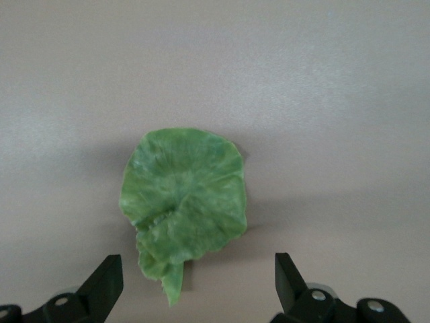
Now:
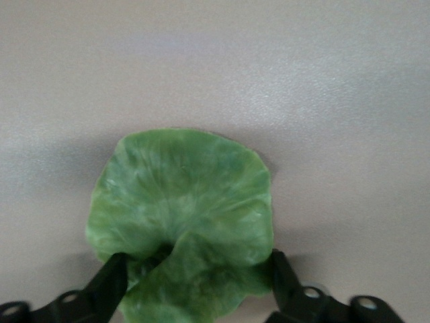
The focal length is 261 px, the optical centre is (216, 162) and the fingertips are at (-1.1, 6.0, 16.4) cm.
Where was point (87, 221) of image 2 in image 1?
[119, 188]
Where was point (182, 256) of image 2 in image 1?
[184, 210]
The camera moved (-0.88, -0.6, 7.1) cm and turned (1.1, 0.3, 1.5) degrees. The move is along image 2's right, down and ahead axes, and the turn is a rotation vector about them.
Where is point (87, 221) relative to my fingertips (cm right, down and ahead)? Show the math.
In image 1: (119, 188)
Lens distortion: small
Without the rotation = (119, 188) rotated by (-1.1, -0.3, -1.5) degrees = (118, 196)
Shift in x = 118 - 87 = 31 px
Pixels from centre = 118 - 216 = -98 px
Depth = (focal length * move right - pixels from centre * move ahead) / shift = (261 * (-0.88) - (-98) * 7.1) / 31 = (-229.68 - (-695.8)) / 31 = 466.12 / 31 = 15.0 cm
Right of the camera = (x - centre x) * depth / focal length = (87 - 216) * 15.0 / 261 = -7.4 cm
Down from the camera = (y - centre y) * depth / focal length = (221 - 162) * 15.0 / 261 = 3.4 cm
Offset = (right, down, depth) - fingertips = (-7.4, 3.4, 15.0) - (-1.1, 6.0, 16.4) = (-6.3, -2.6, -1.4) cm
Is that point where the fingertips would close? no
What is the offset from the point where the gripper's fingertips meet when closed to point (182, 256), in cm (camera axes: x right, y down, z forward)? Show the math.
In image 1: (184, 210)
Lens distortion: small
Without the rotation = (184, 210) rotated by (-1.1, -0.3, -1.5) degrees = (184, 216)
Shift in y = 216 - 256 = -40 px
Pixels from centre = 216 - 162 = 54 px
Depth = (focal length * move down - pixels from centre * move ahead) / shift = (261 * (-0.6) - 54 * 7.1) / (-40) = (-156.6 - 383.4) / (-40) = -540 / (-40) = 13.5 cm
Right of the camera = (x - centre x) * depth / focal length = (182 - 216) * 13.5 / 261 = -1.8 cm
Down from the camera = (y - centre y) * depth / focal length = (256 - 162) * 13.5 / 261 = 4.9 cm
Offset = (right, down, depth) - fingertips = (-1.8, 4.9, 13.5) - (-1.1, 6.0, 16.4) = (-0.7, -1.1, -2.9) cm
Is that point where the fingertips would close? maybe
